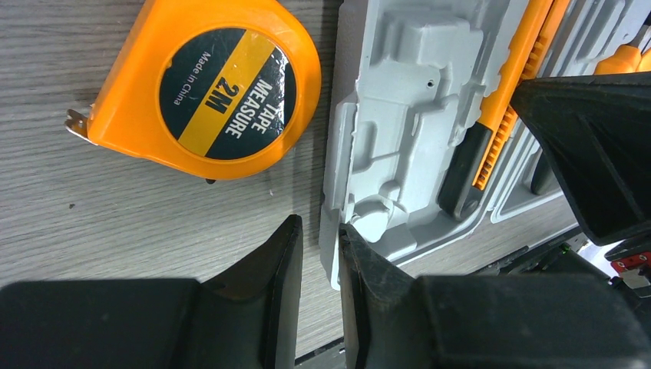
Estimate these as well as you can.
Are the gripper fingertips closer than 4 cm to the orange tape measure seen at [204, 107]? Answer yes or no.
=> no
